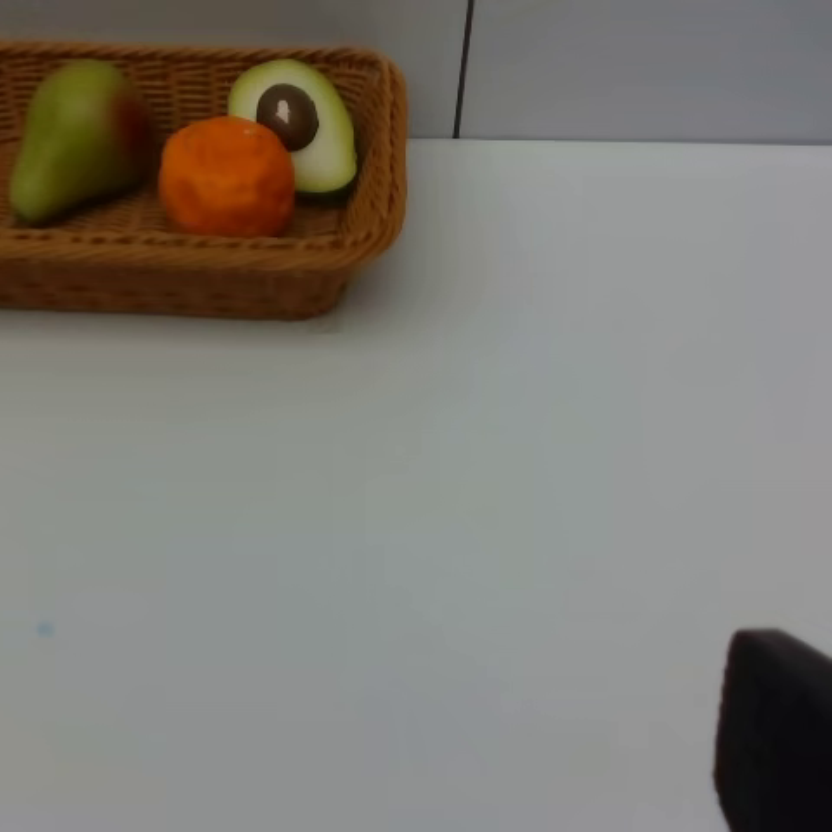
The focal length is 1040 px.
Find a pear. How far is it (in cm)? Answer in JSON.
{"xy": [87, 148], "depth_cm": 57.0}
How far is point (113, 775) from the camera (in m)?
0.392
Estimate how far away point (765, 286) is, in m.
0.566
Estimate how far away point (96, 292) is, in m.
0.545
